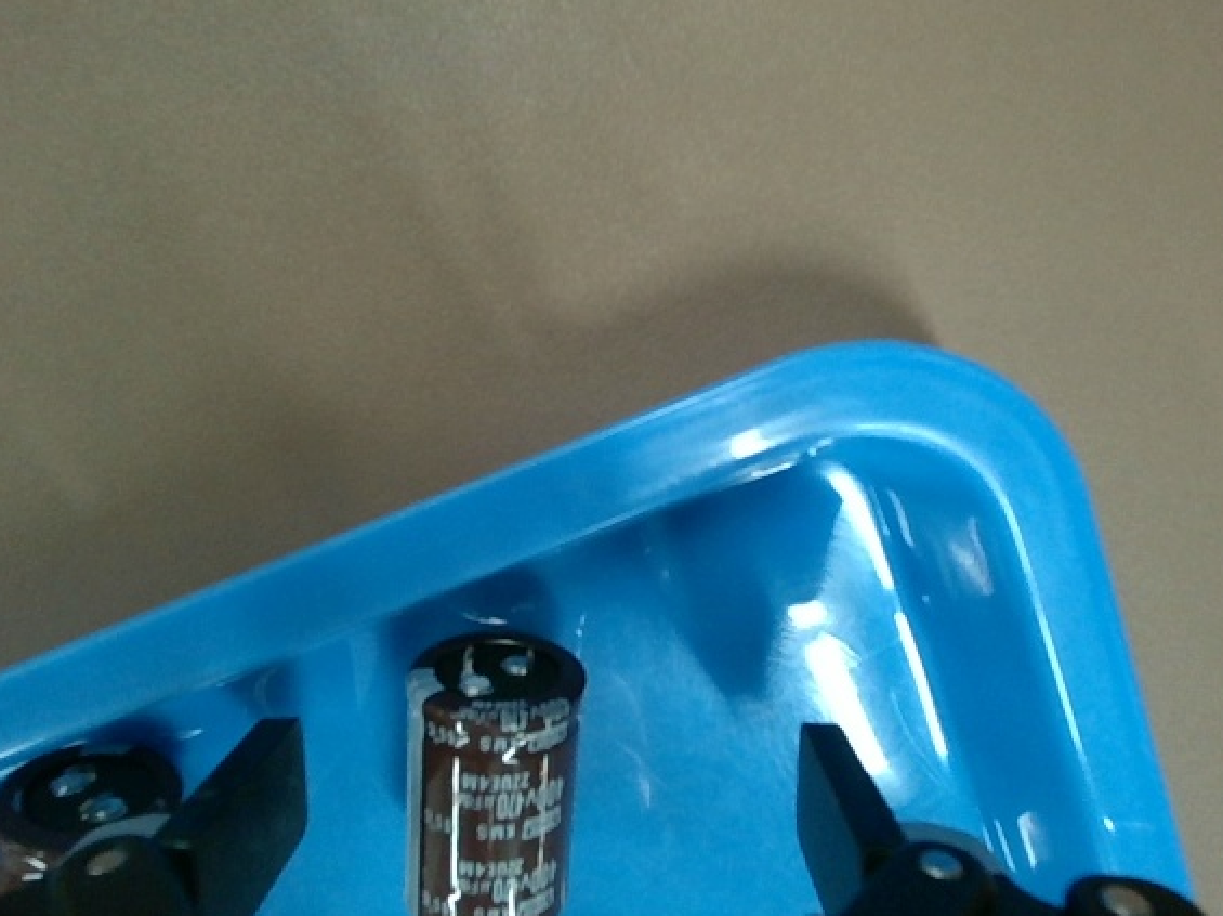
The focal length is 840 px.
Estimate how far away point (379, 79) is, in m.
0.133
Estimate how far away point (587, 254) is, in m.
0.141
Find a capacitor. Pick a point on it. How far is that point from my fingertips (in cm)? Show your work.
Where the fingertips would meet: at (551, 768), depth ≈ 16.4 cm
Capacitor: at (494, 696), depth ≈ 13.3 cm
Ahead = object depth − fingertip depth = 13.3 − 16.4 = -3.1 cm
Right of the fingertips ≈ -0.7 cm
Down from the fingertips ≈ -2.3 cm
Straight-line distance = √(ahead² + right² + down²) = √((-3.1)² + (-0.7)² + (-2.3)²) = 3.9 cm
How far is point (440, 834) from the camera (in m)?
0.134
